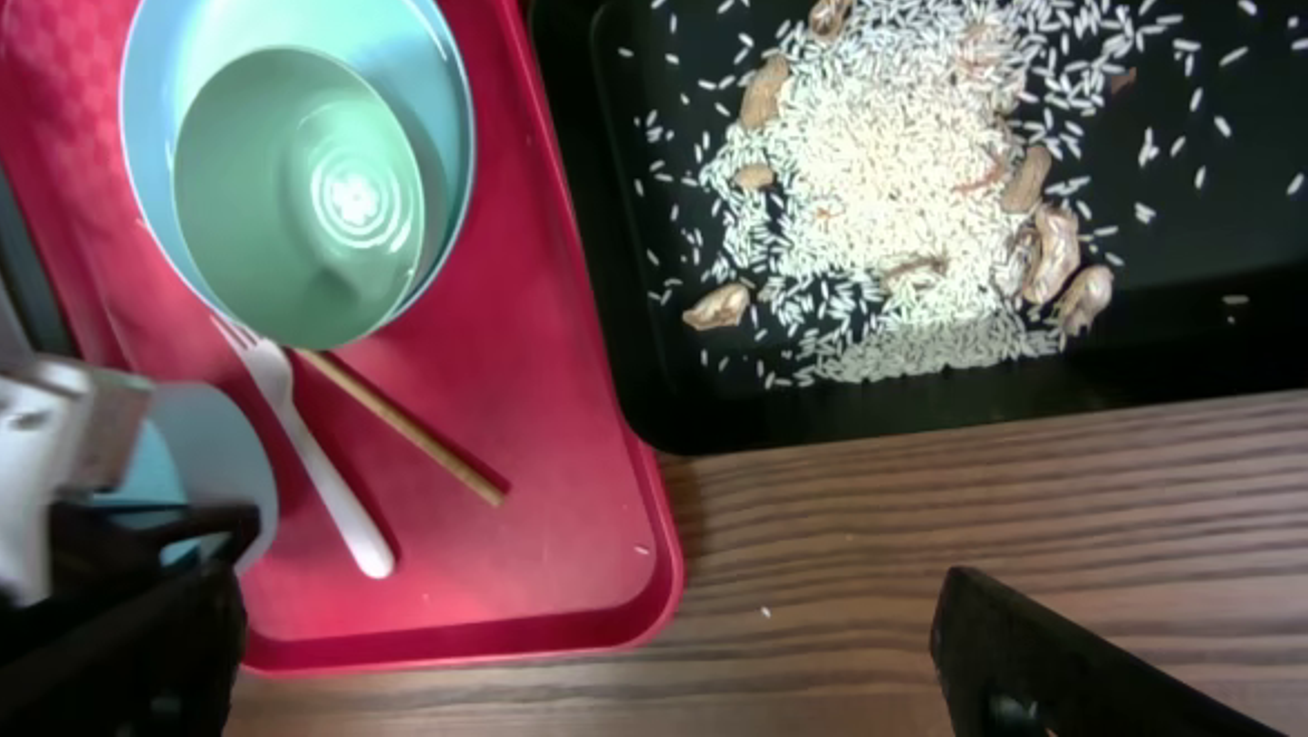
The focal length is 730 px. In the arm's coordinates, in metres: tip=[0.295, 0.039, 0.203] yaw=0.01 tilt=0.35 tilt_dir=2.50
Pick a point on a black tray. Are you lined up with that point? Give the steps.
Black tray: at (1166, 353)
Spot straight below the gripper: (735, 311)
Error right in the image ≈ 0.148 m
Error up in the image ≈ -0.006 m
Image right, in the arm's axes = (cos(yaw), sin(yaw)) = (cos(0.01), sin(0.01)) = (1.000, 0.010)
Image up, in the arm's axes = (-sin(yaw), cos(yaw)) = (-0.010, 1.000)
Move = error right × image right + error up × image up = 0.148 × (1.000, 0.010) + (-0.006) × (-0.010, 1.000) = (0.148, -0.005) m
Goal = tip + move = (0.295, 0.039) + (0.148, -0.005) = (0.443, 0.034) m
Length of the move = √(0.148² + (-0.005)²) = 0.148 m
Lined up (within 0.02 m)? 0.148 ≥ 0.02, so no
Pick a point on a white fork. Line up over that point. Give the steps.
White fork: at (329, 481)
Spot straight below the gripper: (735, 311)
Error right in the image ≈ -0.200 m
Error up in the image ≈ -0.100 m
Image right, in the arm's axes = (cos(yaw), sin(yaw)) = (cos(0.01), sin(0.01)) = (1.000, 0.010)
Image up, in the arm's axes = (-sin(yaw), cos(yaw)) = (-0.010, 1.000)
Move = error right × image right + error up × image up = -0.200 × (1.000, 0.010) + (-0.100) × (-0.010, 1.000) = (-0.199, -0.102) m
Goal = tip + move = (0.295, 0.039) + (-0.199, -0.102) = (0.096, -0.063) m
Length of the move = √((-0.199)² + (-0.102)²) = 0.224 m
Lined up before the move (within 0.02 m)? 0.224 ≥ 0.02, so no
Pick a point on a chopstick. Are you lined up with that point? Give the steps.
Chopstick: at (349, 383)
Spot straight below the gripper: (735, 311)
Error right in the image ≈ -0.183 m
Error up in the image ≈ -0.046 m
Image right, in the arm's axes = (cos(yaw), sin(yaw)) = (cos(0.01), sin(0.01)) = (1.000, 0.010)
Image up, in the arm's axes = (-sin(yaw), cos(yaw)) = (-0.010, 1.000)
Move = error right × image right + error up × image up = -0.183 × (1.000, 0.010) + (-0.046) × (-0.010, 1.000) = (-0.183, -0.048) m
Goal = tip + move = (0.295, 0.039) + (-0.183, -0.048) = (0.112, -0.009) m
Length of the move = √((-0.183)² + (-0.048)²) = 0.189 m
Lined up (within 0.02 m)? 0.189 ≥ 0.02, so no
